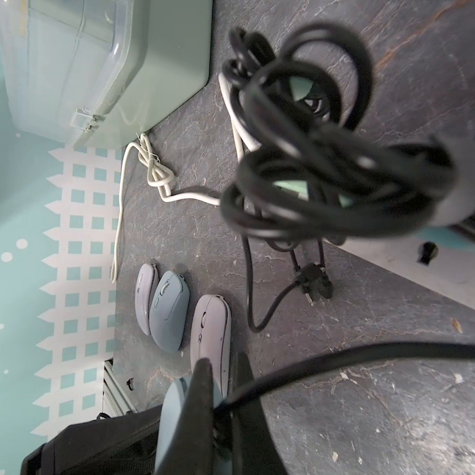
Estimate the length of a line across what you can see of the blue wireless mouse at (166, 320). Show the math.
Actual size ~ 9.8 cm
Endpoints: (162, 348), (174, 273)
Apparent size = sqrt((174 - 162)**2 + (348 - 273)**2) = 76 px
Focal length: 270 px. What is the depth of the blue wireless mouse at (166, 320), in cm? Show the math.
Distance from the camera = focal length * actual size / apparent size = 270 * 9.8 / 76 = 34.8 cm
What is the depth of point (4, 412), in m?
0.578
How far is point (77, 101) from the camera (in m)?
0.376
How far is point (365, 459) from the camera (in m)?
0.172
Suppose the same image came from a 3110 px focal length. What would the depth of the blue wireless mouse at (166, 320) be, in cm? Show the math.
Distance from the camera = focal length * actual size / apparent size = 3110 * 9.8 / 76 = 401.0 cm
